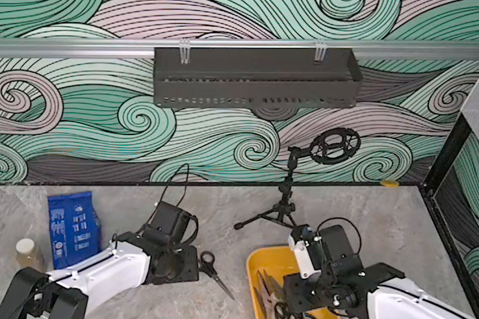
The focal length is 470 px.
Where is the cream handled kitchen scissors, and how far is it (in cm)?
(267, 302), 98.9 cm
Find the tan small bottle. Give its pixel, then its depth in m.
(24, 248), 0.975 m
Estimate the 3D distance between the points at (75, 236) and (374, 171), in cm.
79.5
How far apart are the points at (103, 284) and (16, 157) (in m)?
0.73
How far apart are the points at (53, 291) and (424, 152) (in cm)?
103.6
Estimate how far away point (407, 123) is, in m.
1.14
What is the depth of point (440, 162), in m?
1.21
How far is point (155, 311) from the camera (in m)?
1.00
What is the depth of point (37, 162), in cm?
121.6
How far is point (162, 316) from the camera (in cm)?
99.4
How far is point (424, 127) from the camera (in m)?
1.14
